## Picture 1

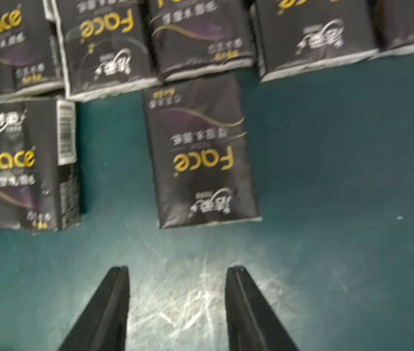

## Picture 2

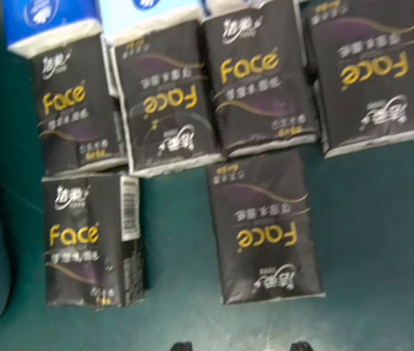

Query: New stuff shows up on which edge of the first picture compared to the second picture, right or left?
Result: right
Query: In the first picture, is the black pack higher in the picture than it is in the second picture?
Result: yes
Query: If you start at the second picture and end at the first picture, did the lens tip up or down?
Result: down
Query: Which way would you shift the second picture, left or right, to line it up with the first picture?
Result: left
